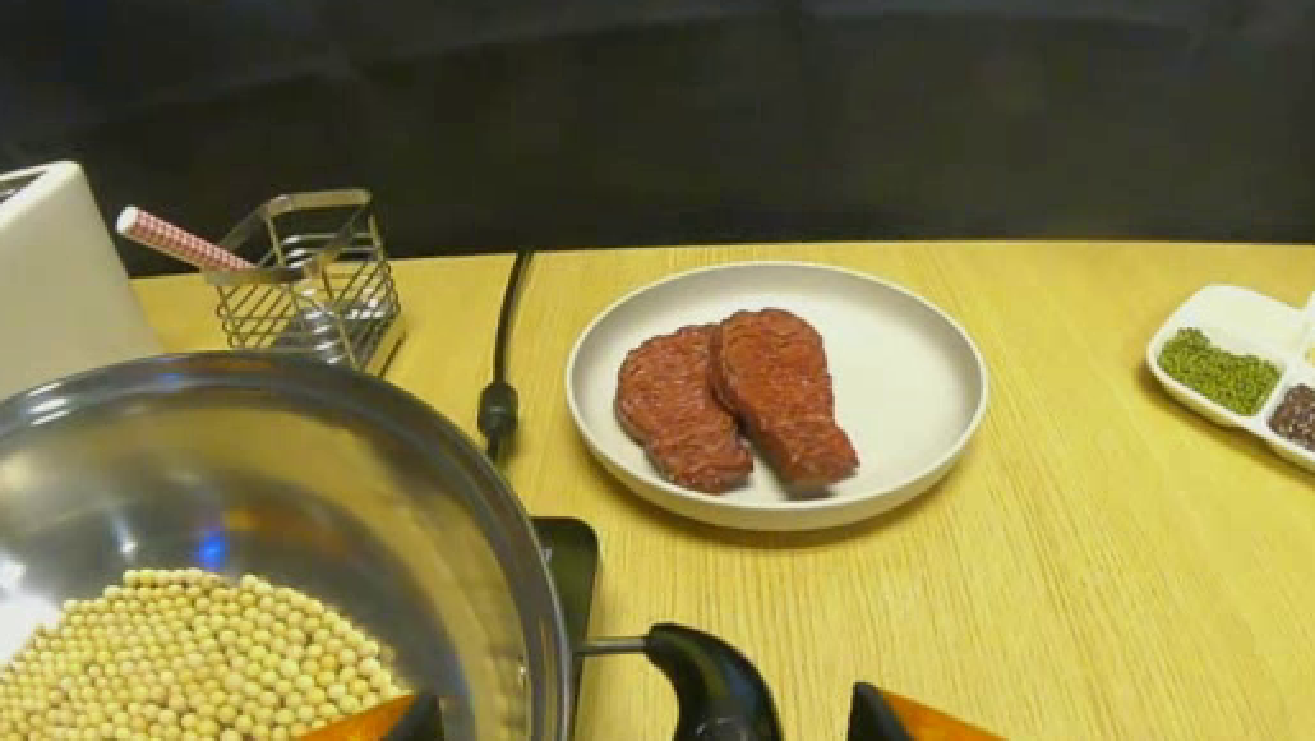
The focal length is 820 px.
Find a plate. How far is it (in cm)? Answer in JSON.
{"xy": [905, 356], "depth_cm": 42.1}
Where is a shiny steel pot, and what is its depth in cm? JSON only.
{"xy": [259, 466], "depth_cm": 24.5}
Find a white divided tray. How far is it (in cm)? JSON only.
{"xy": [1267, 330], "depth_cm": 40.0}
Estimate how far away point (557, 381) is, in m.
0.43
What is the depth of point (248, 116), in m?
0.53
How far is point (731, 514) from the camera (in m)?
0.32
